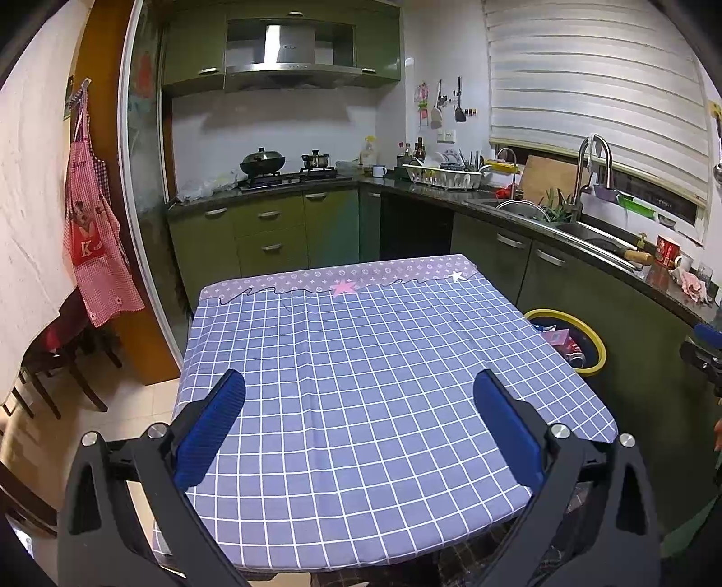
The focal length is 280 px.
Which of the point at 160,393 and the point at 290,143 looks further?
the point at 290,143

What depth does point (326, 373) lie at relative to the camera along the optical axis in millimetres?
373

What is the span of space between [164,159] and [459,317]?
6.435 feet

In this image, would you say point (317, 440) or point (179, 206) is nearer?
point (317, 440)

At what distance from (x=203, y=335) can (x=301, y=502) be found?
347 millimetres

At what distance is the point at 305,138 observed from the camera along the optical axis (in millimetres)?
1952

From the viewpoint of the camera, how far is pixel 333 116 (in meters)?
1.96

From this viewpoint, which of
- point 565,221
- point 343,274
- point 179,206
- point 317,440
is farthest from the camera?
point 179,206

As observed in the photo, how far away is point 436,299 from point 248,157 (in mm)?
1652

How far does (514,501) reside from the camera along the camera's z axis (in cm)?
19.0

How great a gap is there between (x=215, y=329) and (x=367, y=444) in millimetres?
341

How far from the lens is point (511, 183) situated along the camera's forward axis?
131.7 cm

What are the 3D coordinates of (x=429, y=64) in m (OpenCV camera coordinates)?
(0.526, -1.720, 1.478)

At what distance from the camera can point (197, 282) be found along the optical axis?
1572 millimetres

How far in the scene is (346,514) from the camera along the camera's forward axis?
201 millimetres

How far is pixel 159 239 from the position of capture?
3.832 ft

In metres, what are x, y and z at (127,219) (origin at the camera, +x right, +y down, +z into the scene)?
(-0.904, -0.300, 0.775)

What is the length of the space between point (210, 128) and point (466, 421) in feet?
7.46

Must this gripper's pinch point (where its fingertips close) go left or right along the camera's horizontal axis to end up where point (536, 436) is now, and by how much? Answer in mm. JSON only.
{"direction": "right", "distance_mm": 54}

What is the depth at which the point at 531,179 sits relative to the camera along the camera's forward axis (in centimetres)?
116.8

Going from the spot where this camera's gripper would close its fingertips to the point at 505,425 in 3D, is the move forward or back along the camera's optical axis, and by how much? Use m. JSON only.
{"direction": "back", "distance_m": 0.052}

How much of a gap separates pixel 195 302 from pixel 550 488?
194.5cm

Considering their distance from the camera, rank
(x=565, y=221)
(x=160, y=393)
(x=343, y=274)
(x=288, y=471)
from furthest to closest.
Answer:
(x=160, y=393), (x=565, y=221), (x=343, y=274), (x=288, y=471)

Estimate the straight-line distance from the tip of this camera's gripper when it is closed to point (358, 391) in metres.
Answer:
0.23

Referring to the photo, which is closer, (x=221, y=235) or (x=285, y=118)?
(x=221, y=235)

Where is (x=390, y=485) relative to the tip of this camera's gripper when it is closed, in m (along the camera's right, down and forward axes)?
(0.032, 0.154, 0.097)

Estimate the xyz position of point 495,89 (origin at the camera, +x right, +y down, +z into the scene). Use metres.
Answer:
(0.849, -1.281, 1.212)
